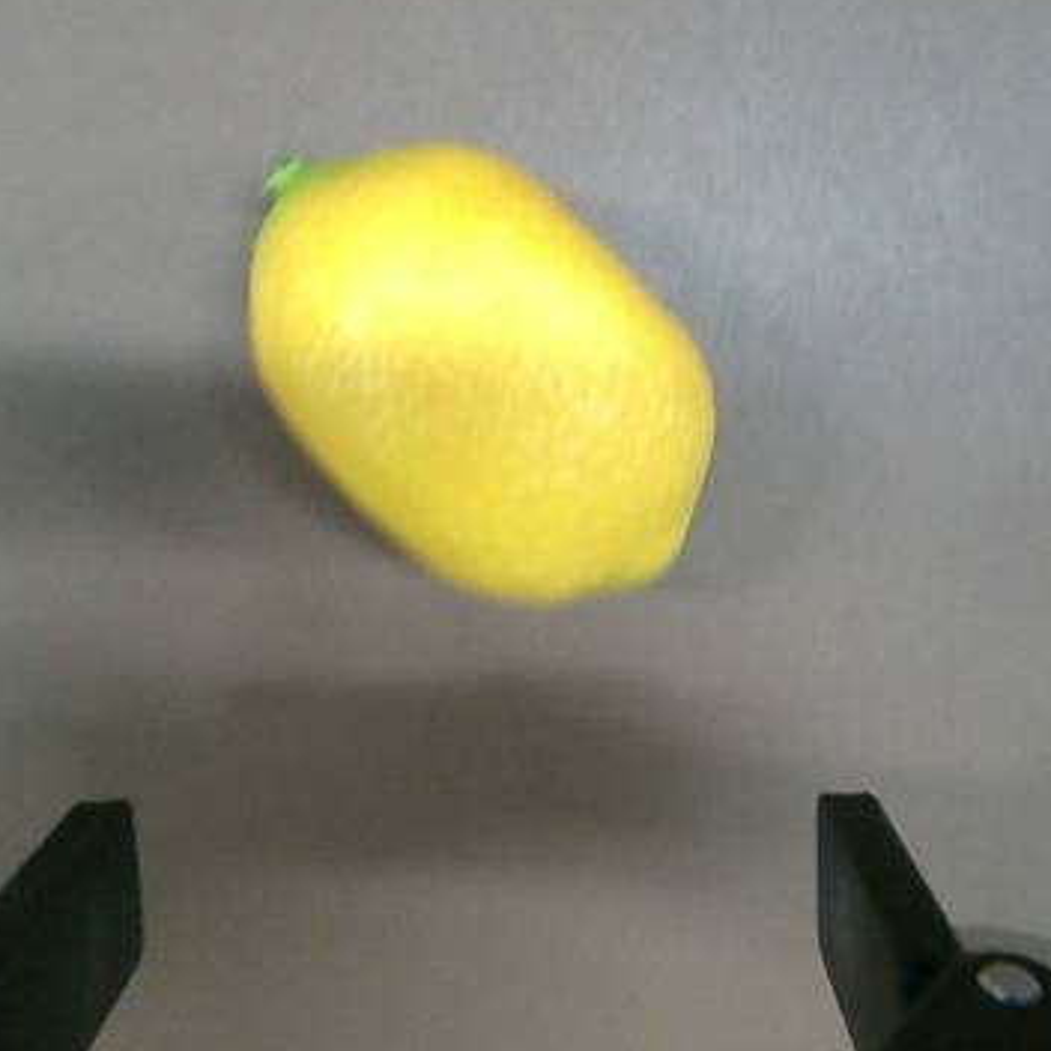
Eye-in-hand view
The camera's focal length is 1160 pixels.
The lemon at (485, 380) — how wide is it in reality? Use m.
0.054 meters
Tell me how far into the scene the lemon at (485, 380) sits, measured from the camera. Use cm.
16.1 centimeters
